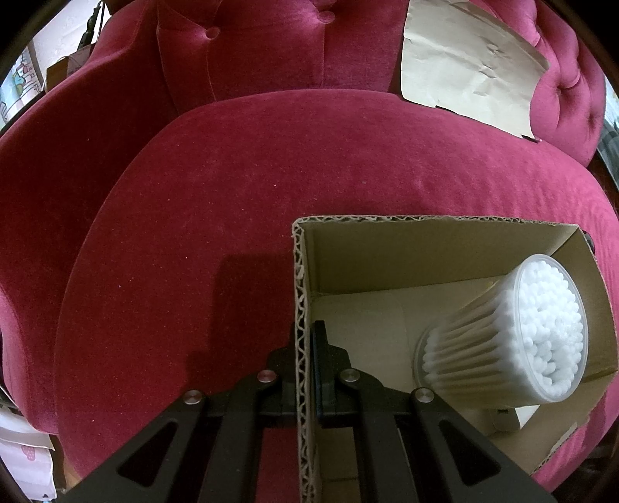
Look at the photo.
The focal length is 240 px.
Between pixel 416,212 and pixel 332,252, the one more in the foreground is pixel 332,252.
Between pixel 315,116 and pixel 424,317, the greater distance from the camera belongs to pixel 315,116.
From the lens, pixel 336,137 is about 21.4 centimeters away.
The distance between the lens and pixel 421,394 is 6.3 centimeters.
